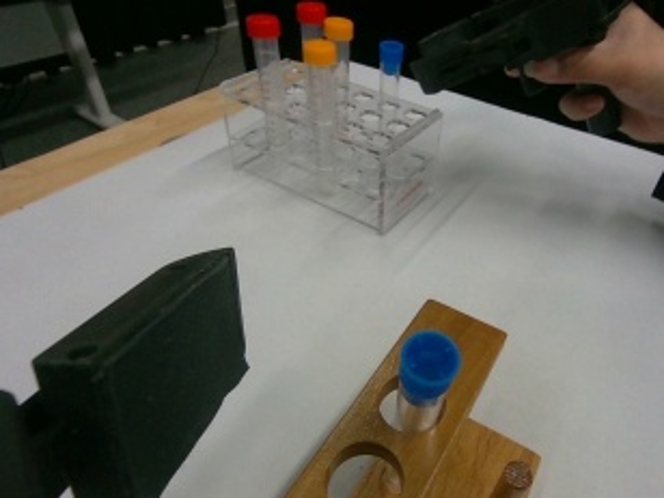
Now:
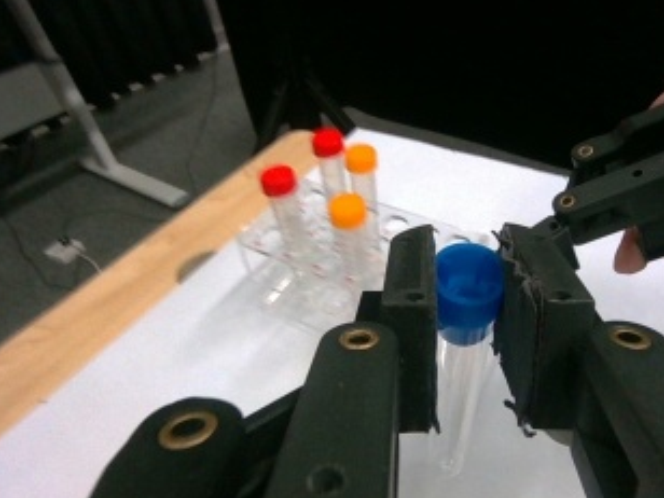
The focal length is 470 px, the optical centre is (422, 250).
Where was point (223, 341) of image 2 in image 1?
[195, 187]
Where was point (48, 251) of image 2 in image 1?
hidden
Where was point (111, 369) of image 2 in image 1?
[88, 194]
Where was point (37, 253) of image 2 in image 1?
hidden
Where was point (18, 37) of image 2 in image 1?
out of view
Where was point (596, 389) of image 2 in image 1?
on the gripper
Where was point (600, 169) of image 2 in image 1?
moved
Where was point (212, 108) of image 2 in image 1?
[213, 77]
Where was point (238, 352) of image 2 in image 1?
[207, 195]
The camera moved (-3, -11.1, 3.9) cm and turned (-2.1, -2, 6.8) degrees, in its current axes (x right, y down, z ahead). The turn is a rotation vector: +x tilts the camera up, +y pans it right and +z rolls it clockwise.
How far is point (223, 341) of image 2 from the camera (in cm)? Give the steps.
Same point in image 1: (195, 187)
Lens distortion: small
With the camera's turn undone = (195, 187) rotated by (2.1, 2, -6.8) degrees = (207, 197)
Shift in y = 197 - 341 = -144 px
Pixels from centre = 197 - 250 = -53 px
Depth = (focal length · move down - pixels from centre · move ahead) / shift = (470 · (-11.1) - (-53) · 3.9) / (-144) = (-5217 - (-206.7)) / (-144) = -5010.3 / (-144) = 34.8 cm
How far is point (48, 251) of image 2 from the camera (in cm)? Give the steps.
Same point in image 1: hidden, so can't triangulate
Depth ≈ 135.0 cm
